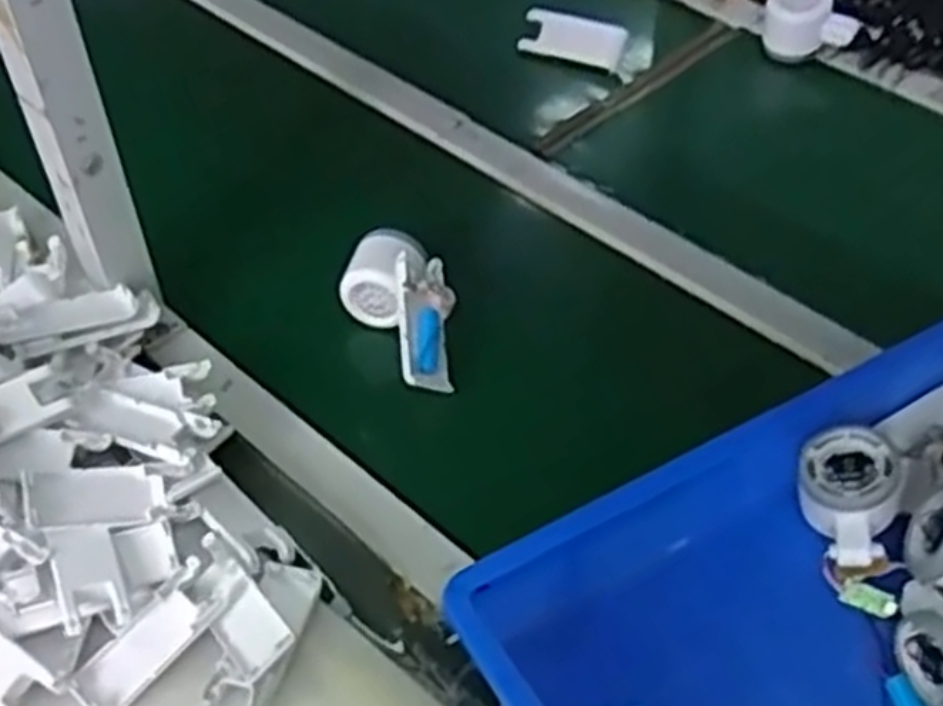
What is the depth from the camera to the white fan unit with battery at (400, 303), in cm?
79.0
